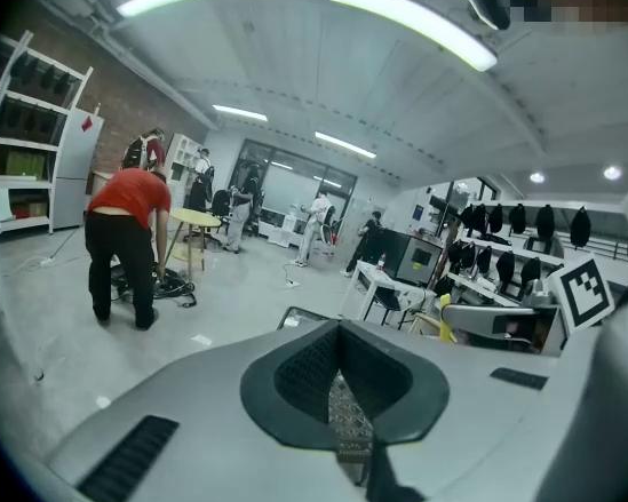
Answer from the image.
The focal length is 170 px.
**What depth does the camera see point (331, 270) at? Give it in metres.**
That's 3.771 m.

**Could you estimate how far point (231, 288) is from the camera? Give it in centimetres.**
About 193.4 cm.

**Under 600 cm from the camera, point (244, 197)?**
yes

